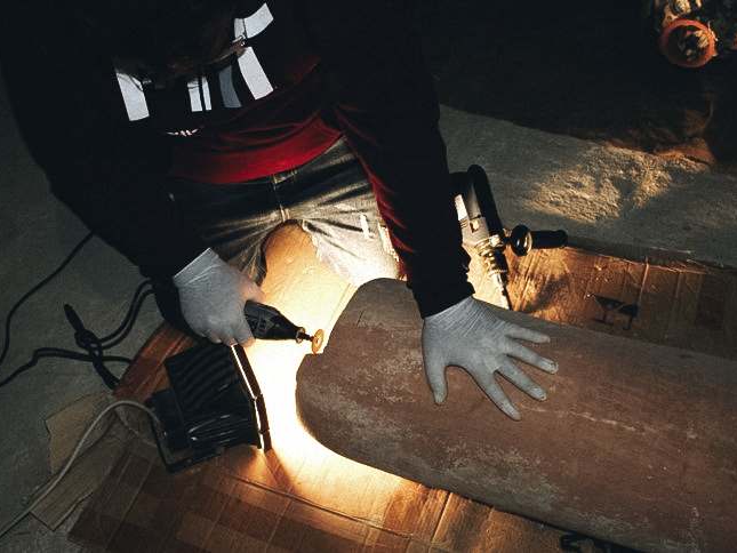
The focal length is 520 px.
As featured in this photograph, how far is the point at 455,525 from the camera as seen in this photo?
123 cm

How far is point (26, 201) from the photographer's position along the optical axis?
2169mm

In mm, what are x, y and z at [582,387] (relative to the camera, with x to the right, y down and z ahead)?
(373, 194, 900)

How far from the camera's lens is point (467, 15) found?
241cm

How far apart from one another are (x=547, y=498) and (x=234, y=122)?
101cm

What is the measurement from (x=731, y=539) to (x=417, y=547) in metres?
0.65

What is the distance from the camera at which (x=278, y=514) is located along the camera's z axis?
4.27 feet

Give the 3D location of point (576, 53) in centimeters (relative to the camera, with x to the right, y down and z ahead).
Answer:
(88, -95, 219)

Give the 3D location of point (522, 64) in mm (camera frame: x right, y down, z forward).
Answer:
(656, -901, 2192)

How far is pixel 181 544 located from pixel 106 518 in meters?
0.23

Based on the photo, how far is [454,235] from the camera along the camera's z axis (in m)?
0.99

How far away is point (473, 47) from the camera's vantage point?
7.50ft

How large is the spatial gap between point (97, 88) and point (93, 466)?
3.34ft

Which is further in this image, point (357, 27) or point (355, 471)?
point (355, 471)

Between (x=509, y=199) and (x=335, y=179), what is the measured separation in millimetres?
650

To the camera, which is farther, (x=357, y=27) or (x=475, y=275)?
(x=475, y=275)

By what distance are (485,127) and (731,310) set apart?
3.45 ft

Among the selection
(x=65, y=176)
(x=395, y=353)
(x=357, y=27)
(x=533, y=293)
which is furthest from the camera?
(x=533, y=293)

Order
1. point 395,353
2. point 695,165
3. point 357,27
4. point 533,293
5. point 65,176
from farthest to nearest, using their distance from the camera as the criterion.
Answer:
1. point 695,165
2. point 533,293
3. point 65,176
4. point 395,353
5. point 357,27

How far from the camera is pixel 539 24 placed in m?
2.31

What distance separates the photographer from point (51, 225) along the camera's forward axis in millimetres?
2080

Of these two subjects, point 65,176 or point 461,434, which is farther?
point 65,176

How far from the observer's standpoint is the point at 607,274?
1.50 metres
